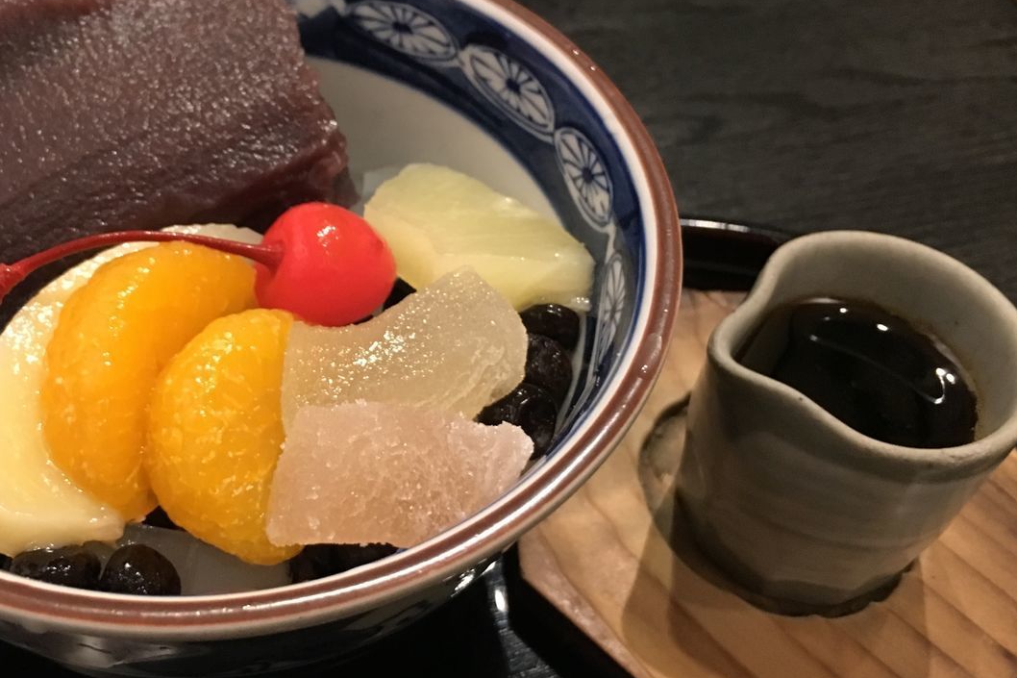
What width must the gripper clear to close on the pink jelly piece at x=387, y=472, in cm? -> 1.7 centimetres
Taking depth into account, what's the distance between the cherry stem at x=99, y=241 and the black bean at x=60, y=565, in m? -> 0.046 metres
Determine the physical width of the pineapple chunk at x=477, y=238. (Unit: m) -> 0.017 metres
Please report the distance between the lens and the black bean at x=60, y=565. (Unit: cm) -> 17.6 centimetres
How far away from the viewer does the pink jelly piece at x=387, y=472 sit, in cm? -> 17.4 centimetres
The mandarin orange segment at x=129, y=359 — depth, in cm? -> 18.3 centimetres
